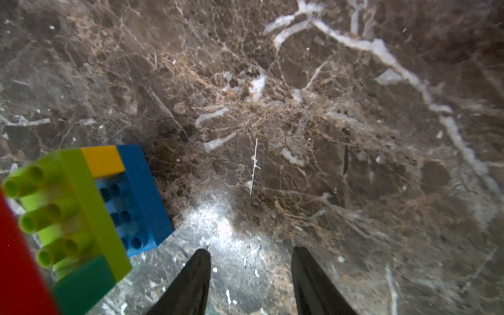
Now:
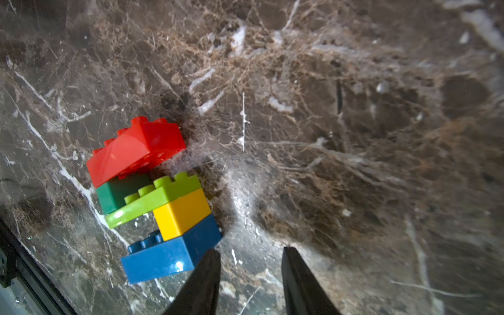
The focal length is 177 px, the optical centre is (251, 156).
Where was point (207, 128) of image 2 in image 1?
[212, 166]
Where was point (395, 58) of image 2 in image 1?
[393, 138]
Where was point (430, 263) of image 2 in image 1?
[399, 301]
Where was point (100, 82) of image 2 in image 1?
[70, 87]
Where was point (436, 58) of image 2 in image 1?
[420, 145]
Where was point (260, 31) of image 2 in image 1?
[280, 84]
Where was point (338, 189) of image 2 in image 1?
[336, 239]
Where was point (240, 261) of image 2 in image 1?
[234, 301]
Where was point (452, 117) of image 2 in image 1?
[426, 192]
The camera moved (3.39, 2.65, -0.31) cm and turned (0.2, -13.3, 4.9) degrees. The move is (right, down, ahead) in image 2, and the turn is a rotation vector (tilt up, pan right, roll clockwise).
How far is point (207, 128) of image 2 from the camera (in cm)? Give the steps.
Same point in image 1: (212, 166)
Lens distortion: small
Corrected for the turn = (212, 166) rotated by (-0.2, 13.3, -4.9) degrees = (255, 168)
Parallax in x = 255 - 207 = 48 px
Pixels from centre = 255 - 251 = 4 px
Depth = (focal length · move right - pixels from centre · move ahead) / parallax = (177 · 3.39 - 4 · (-0.31)) / 48 = (600.03 - (-1.24)) / 48 = 601.27 / 48 = 12.5 cm
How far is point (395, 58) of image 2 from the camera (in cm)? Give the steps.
Same point in image 1: (393, 138)
Lens distortion: small, but non-square pixels can throw off triangulation
Depth ≈ 8.5 cm
